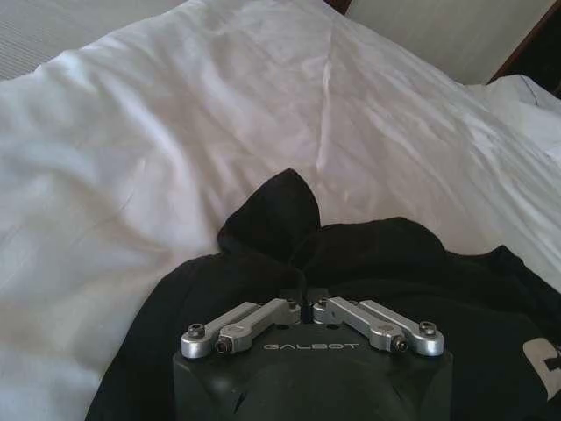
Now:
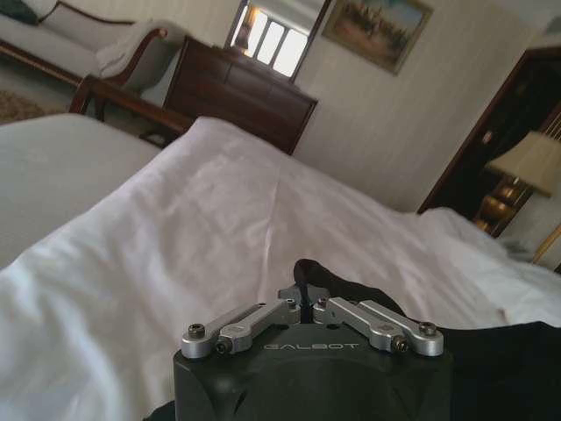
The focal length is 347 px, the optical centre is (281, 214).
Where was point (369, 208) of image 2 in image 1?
[431, 73]
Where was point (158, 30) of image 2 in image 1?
out of view
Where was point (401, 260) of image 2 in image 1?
[469, 118]
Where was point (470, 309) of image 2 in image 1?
[545, 171]
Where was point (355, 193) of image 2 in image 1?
[415, 57]
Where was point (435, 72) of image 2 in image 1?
out of view
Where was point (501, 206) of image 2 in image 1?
out of view
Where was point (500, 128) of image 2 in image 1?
out of view
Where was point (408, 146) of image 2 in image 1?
[478, 15]
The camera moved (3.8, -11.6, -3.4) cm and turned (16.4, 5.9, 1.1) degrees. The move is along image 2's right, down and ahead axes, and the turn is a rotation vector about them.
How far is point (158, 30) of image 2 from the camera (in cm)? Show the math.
Same point in image 1: out of view, so can't triangulate
Depth by eye ≈ 238.3 cm
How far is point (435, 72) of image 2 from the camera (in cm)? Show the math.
Same point in image 1: out of view, so can't triangulate
Depth by eye ≈ 316.6 cm
